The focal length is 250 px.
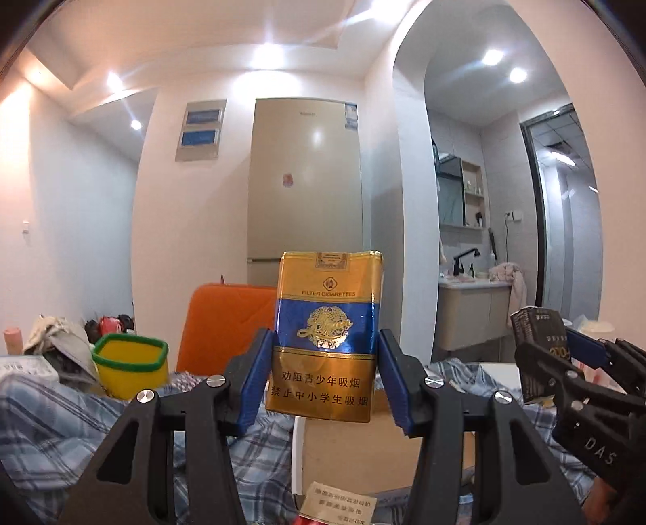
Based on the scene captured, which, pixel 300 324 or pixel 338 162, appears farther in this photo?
pixel 338 162

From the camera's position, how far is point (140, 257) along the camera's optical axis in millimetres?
1366

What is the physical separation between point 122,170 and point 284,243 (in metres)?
3.004

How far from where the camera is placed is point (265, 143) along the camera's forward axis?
1.012 metres

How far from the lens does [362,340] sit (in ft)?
0.359

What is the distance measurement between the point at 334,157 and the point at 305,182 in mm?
193

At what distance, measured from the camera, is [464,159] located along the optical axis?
5.801 ft

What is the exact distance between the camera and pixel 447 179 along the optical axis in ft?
5.708

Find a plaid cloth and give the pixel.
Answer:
(60, 416)

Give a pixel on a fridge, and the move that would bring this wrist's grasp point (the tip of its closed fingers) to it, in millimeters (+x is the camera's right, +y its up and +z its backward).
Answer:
(306, 181), offset (-67, 425, -927)

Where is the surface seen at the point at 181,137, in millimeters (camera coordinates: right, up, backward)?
(-993, 935, -1368)

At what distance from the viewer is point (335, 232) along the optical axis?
1091 millimetres

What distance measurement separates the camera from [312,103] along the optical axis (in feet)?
3.405

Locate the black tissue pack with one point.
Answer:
(532,327)

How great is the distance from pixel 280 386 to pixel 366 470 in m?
0.216

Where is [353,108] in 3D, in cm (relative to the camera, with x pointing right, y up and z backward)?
(16.4, 83.2, -107.9)

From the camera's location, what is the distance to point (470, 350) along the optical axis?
1.865 metres

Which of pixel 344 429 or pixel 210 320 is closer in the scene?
pixel 344 429

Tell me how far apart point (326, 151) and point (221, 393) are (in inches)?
45.77

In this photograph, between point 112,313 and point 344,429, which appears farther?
point 112,313
